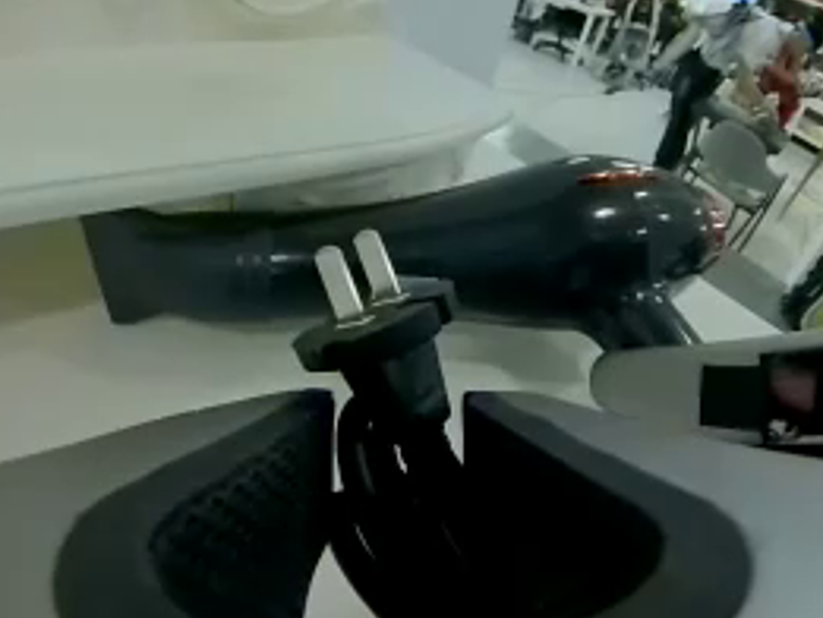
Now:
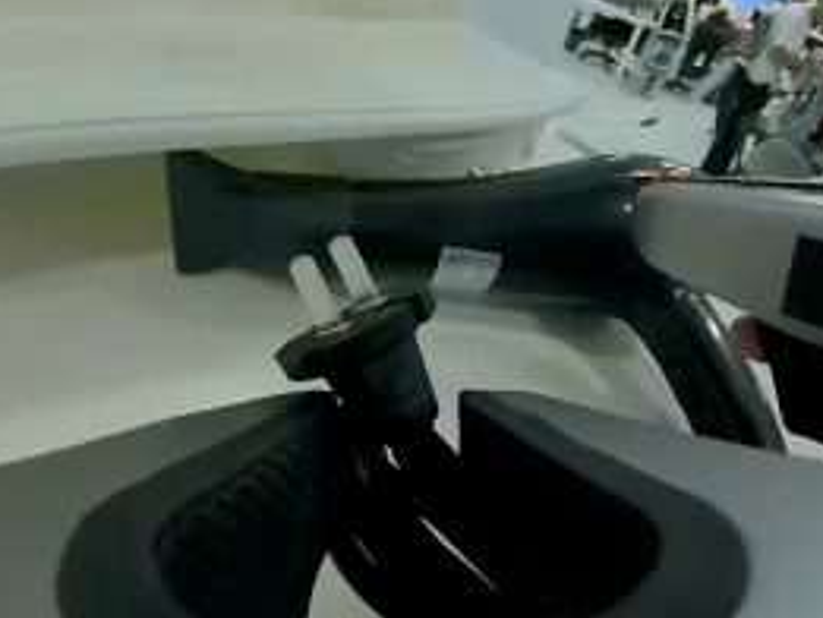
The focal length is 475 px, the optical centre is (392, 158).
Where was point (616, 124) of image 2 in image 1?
[572, 112]
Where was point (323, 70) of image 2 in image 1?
[217, 108]
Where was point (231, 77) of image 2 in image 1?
[112, 126]
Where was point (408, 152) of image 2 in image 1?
[317, 189]
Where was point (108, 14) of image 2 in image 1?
out of view
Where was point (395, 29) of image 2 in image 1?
[311, 49]
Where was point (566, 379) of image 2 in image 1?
hidden
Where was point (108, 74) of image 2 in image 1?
out of view
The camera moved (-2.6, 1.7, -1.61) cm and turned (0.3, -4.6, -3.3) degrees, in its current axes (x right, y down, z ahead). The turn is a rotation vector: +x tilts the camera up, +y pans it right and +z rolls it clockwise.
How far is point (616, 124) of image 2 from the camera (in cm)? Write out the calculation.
Match in image 1: (572, 112)
Lens distortion: too large to triangulate
Estimated depth ≈ 338.1 cm
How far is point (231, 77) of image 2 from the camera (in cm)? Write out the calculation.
Match in image 1: (112, 126)
Lens distortion: too large to triangulate
Estimated depth ≈ 19.3 cm
